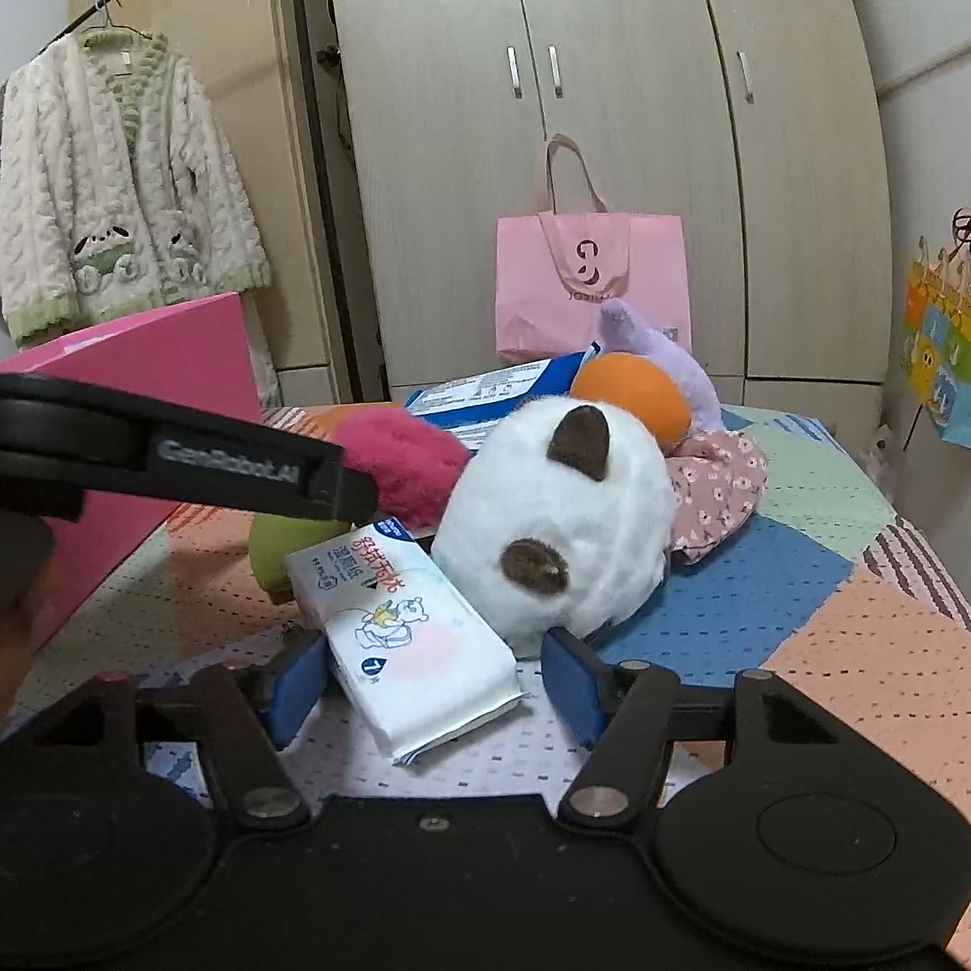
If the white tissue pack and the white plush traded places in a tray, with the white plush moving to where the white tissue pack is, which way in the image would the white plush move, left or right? left
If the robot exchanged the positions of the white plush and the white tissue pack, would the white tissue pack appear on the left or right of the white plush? right
